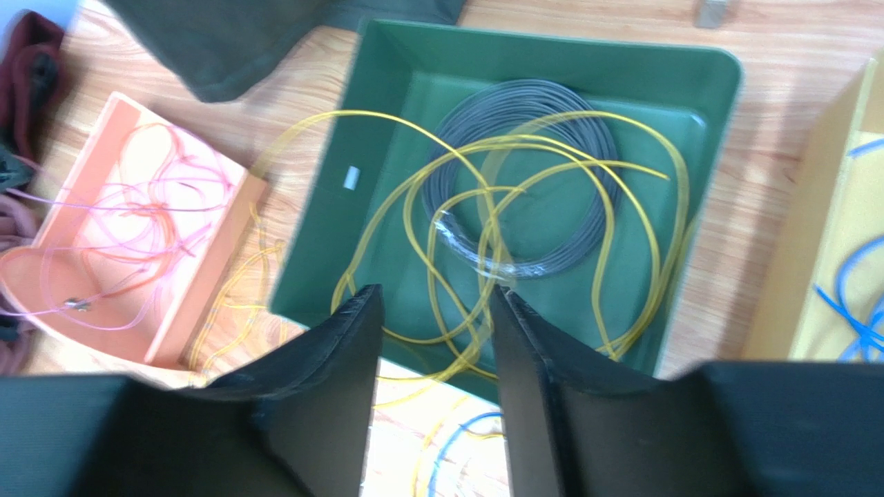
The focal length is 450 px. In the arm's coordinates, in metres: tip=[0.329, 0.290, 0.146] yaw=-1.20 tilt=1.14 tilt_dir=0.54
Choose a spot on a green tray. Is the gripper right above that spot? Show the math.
Green tray: at (425, 64)
Where the gripper would land: (512, 319)
Gap right in the image ≈ -0.046 m
Gap up in the image ≈ 0.168 m
Image right, in the arm's axes = (cos(yaw), sin(yaw)) = (cos(-1.20), sin(-1.20)) = (0.362, -0.932)
Image up, in the arm's axes = (-sin(yaw), cos(yaw)) = (0.932, 0.362)
Move = gap right × image right + gap up × image up = -0.046 × (0.362, -0.932) + 0.168 × (0.932, 0.362) = (0.140, 0.104) m
Goal = tip + move = (0.329, 0.290) + (0.140, 0.104) = (0.469, 0.394) m
Length of the move = √(0.140² + 0.104²) = 0.174 m
Lined up (within 0.02 m)? 0.174 ≥ 0.02, so no
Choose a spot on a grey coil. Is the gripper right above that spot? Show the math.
Grey coil: at (520, 101)
Where the gripper would land: (512, 319)
Gap right in the image ≈ 0.014 m
Gap up in the image ≈ 0.131 m
Image right, in the arm's axes = (cos(yaw), sin(yaw)) = (cos(-1.20), sin(-1.20)) = (0.362, -0.932)
Image up, in the arm's axes = (-sin(yaw), cos(yaw)) = (0.932, 0.362)
Move = gap right × image right + gap up × image up = 0.014 × (0.362, -0.932) + 0.131 × (0.932, 0.362) = (0.127, 0.034) m
Goal = tip + move = (0.329, 0.290) + (0.127, 0.034) = (0.456, 0.324) m
Length of the move = √(0.127² + 0.034²) = 0.131 m
Lined up (within 0.02 m)? 0.131 ≥ 0.02, so no
